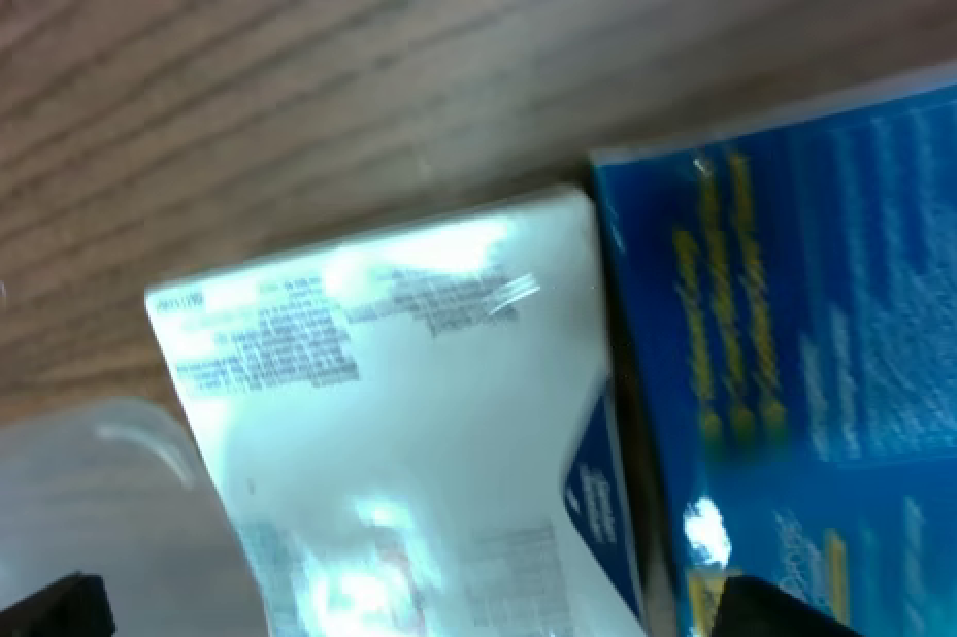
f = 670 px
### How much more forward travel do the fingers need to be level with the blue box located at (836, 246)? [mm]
32 millimetres

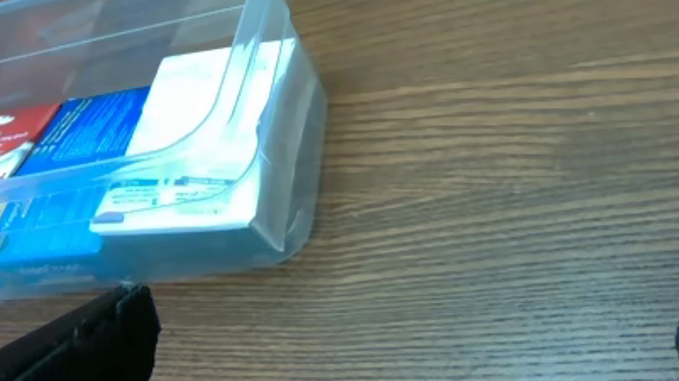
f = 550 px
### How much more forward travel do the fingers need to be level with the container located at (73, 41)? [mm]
227 millimetres

